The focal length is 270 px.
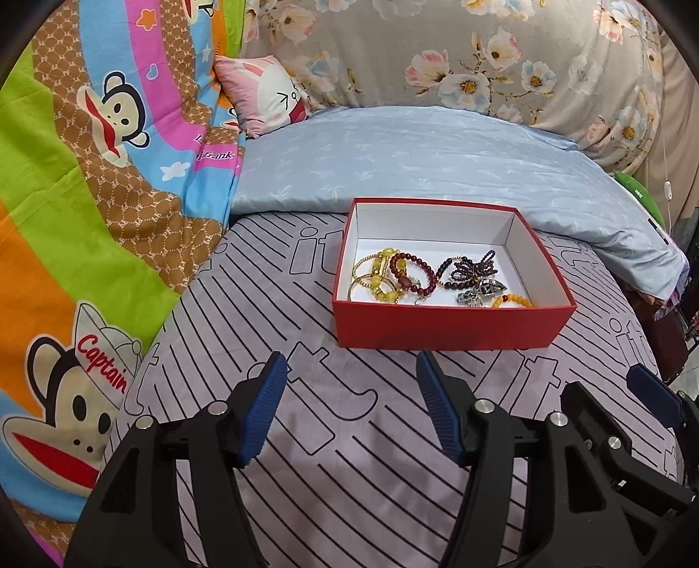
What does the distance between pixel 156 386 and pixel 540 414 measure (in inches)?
14.84

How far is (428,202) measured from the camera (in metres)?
0.323

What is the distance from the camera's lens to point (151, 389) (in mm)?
210

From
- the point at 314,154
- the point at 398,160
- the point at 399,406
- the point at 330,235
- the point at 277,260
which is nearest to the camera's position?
the point at 399,406

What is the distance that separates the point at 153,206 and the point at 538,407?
0.567 meters

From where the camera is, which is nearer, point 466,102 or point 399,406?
point 399,406

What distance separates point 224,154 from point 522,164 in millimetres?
728

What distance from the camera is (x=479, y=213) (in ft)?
1.053

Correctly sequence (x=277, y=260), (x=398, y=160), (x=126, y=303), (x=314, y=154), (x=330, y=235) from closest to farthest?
(x=126, y=303) < (x=277, y=260) < (x=330, y=235) < (x=398, y=160) < (x=314, y=154)

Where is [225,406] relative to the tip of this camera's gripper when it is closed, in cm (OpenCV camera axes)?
(-3.9, 0.4, -5.8)

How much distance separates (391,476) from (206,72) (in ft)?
3.224

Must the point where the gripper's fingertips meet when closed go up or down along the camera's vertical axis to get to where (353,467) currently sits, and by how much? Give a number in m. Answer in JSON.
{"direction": "down", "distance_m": 0.105}

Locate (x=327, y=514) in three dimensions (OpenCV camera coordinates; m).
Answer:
(-0.017, 0.170, 0.142)

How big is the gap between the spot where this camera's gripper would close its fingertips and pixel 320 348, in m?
0.126

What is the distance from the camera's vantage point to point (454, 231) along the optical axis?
0.346m

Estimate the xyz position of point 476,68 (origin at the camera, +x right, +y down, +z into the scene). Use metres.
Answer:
(0.495, -0.837, 0.704)

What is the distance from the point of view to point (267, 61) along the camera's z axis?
2.350 feet

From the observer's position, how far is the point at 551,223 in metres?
0.354

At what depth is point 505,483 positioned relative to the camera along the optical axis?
0.137ft

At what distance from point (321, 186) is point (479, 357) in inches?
13.83

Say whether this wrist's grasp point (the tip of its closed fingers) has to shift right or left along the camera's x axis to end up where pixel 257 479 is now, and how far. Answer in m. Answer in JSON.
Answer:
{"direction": "left", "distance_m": 0.072}

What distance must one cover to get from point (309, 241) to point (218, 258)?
139 mm

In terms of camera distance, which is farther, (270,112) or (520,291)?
(270,112)

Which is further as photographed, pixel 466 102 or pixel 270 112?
pixel 466 102

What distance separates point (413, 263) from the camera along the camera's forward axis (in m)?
0.329

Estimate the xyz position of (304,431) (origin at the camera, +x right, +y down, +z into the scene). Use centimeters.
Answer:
(-3.7, 12.0, 19.3)

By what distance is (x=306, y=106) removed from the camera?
0.950m
